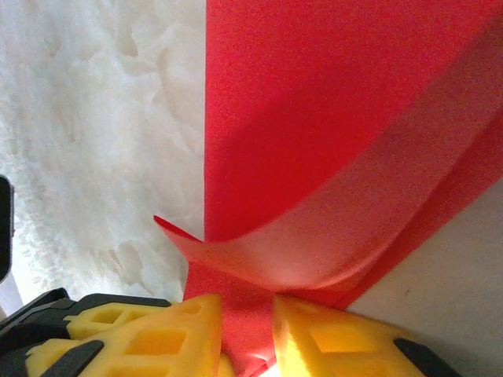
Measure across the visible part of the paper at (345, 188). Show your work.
Actual size ~ 6.9 cm
Edges: (204, 188), (486, 188)
Size in pixels = 486 - 204 = 282 px
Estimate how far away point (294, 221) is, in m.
0.070
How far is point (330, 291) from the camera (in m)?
0.074
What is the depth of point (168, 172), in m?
0.115
